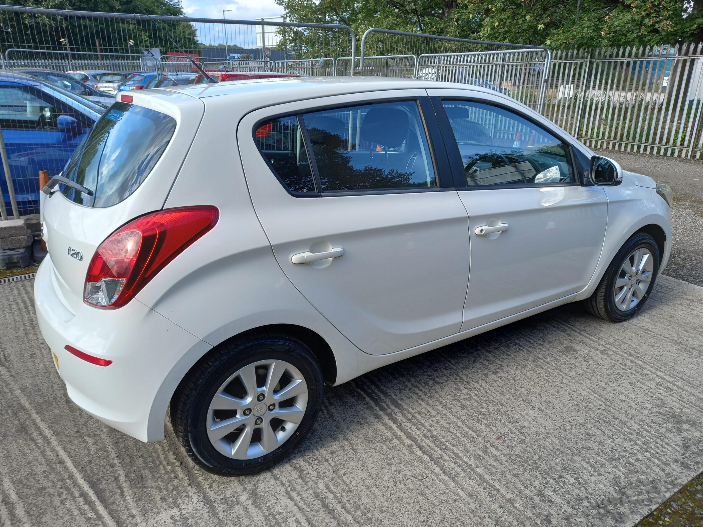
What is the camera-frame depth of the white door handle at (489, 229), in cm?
236.3
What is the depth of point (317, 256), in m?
1.870
